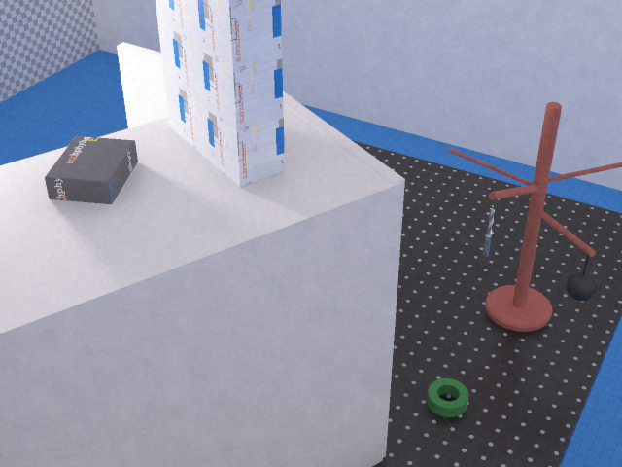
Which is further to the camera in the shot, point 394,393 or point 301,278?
point 394,393

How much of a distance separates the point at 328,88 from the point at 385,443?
266.5 centimetres

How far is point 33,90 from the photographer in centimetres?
391.9

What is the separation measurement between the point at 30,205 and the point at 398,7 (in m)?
2.64

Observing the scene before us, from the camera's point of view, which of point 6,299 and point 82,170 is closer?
point 6,299

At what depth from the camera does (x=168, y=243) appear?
84.6cm

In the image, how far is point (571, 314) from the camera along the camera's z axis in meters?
1.43

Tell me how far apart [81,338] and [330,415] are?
1.259ft

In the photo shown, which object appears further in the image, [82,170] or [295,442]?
[295,442]

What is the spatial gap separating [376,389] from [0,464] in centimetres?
46.6

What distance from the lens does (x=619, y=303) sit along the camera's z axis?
1457 millimetres

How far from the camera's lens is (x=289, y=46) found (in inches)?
145.06

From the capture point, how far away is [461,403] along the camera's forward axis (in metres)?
1.25

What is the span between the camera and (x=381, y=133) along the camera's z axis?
11.797 ft

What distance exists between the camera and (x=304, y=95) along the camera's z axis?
12.394ft

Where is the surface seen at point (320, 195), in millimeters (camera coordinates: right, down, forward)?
(10, -40, 914)

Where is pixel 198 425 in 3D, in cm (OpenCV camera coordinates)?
(-12.0, 20.6, 94.5)

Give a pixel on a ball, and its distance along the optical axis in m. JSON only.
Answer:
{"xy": [581, 286], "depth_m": 1.230}
